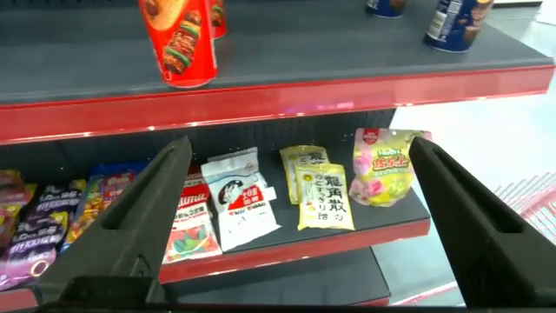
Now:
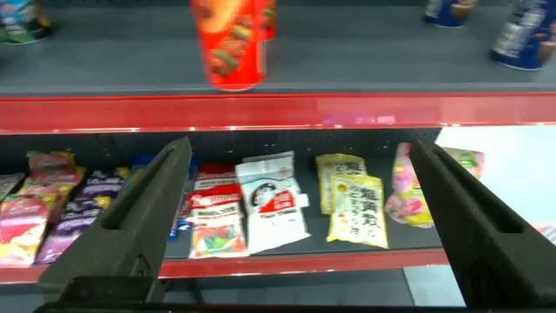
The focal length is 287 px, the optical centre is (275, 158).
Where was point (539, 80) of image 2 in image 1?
[471, 60]
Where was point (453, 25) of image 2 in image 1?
[392, 15]
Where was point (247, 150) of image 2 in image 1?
[209, 150]
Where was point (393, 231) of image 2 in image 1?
[358, 213]
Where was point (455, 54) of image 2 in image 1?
[396, 41]
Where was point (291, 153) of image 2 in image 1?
[255, 149]
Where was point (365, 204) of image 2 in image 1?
[330, 191]
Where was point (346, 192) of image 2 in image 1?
[311, 181]
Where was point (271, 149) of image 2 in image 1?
[234, 146]
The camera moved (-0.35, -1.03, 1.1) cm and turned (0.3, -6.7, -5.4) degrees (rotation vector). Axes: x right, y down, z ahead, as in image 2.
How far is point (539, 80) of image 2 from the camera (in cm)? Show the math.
Match in image 1: (471, 60)
Lens distortion: small
Without the rotation = (471, 60) rotated by (-0.3, 6.7, 5.4) degrees = (534, 75)
Parallax in x = 534 - 539 = -5 px, too small to triangulate
Depth ≈ 35.7 cm
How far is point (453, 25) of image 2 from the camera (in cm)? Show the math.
Match in image 1: (392, 15)
Lens distortion: small
Without the rotation = (392, 15) rotated by (-0.3, 6.7, 5.4) degrees = (447, 22)
Parallax in x = 447 - 453 = -6 px, too small to triangulate
Depth ≈ 47.2 cm
